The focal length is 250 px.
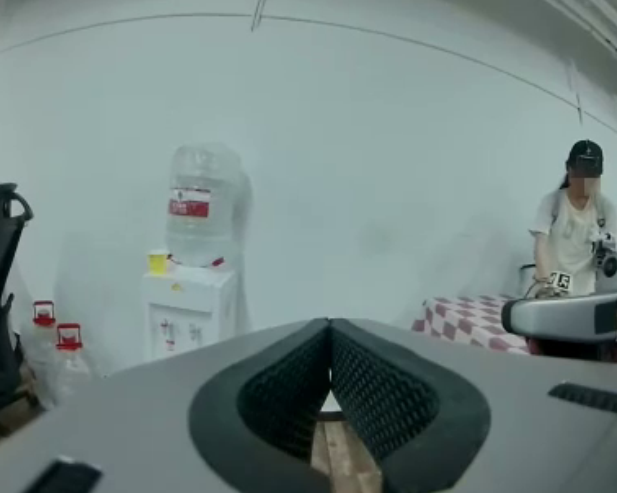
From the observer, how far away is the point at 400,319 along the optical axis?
1.193 meters

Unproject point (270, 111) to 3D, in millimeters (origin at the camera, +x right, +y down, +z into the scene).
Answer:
(-189, -627, 1034)

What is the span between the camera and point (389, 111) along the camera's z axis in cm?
105.8

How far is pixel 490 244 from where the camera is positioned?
1173 mm

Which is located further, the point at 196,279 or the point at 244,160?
the point at 244,160

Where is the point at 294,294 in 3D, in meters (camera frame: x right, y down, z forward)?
(-0.065, 0.224, 1.150)

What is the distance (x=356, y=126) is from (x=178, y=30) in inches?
44.57

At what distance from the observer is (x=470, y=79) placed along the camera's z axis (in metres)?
1.049

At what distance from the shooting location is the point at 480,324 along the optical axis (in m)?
0.781

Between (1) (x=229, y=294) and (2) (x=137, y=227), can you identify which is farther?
(2) (x=137, y=227)

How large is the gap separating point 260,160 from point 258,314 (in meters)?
0.713

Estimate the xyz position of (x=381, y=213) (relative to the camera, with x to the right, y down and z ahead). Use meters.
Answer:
(0.343, -0.153, 1.120)

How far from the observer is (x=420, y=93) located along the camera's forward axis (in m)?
1.050

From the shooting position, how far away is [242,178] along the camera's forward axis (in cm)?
107.2

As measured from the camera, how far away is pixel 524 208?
1.163 meters

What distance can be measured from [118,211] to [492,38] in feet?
8.207

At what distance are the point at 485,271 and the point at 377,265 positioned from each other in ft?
2.137

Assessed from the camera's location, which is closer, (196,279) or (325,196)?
(196,279)

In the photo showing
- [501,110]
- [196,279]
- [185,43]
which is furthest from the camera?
[501,110]

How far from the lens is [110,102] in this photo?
97.7cm

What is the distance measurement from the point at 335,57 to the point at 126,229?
53.68 inches

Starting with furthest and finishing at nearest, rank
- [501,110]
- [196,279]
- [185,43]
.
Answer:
[501,110], [185,43], [196,279]

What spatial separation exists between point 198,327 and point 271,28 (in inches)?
56.89
